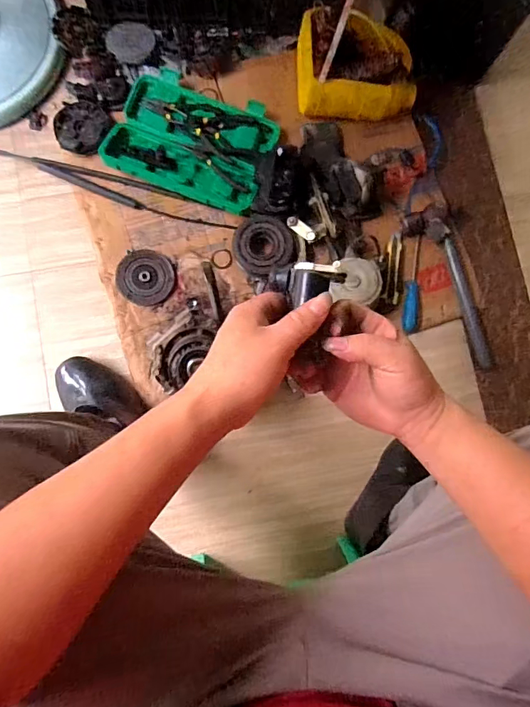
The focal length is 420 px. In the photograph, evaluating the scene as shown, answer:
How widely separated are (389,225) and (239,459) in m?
0.535

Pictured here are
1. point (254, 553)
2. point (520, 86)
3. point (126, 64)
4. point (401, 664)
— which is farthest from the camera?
point (520, 86)

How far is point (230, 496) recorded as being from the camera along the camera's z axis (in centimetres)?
76.5

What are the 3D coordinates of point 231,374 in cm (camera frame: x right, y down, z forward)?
(-2.3, 1.5, 29.4)

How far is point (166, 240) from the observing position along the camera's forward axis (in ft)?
2.683

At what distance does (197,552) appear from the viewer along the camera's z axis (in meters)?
0.744

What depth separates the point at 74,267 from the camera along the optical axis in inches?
31.38

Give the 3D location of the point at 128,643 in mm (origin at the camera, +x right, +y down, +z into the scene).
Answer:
(-117, 248, 362)

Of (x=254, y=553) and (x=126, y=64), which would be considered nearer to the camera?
(x=254, y=553)

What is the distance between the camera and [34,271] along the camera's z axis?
79.2cm

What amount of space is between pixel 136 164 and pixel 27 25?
369 mm

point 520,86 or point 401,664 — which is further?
point 520,86

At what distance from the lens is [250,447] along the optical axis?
2.585 feet

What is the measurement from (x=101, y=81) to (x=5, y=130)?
0.715 ft

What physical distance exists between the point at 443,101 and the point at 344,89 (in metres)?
0.221

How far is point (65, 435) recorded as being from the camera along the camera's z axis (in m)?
0.377

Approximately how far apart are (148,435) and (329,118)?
31.36 inches

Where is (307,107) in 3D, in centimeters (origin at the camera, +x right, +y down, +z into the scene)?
(8.3, -47.7, 81.8)

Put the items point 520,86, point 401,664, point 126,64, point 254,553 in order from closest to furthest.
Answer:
point 401,664 < point 254,553 < point 126,64 < point 520,86

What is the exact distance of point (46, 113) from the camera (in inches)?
33.40

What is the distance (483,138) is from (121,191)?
745 millimetres

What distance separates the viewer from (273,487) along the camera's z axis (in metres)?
0.791
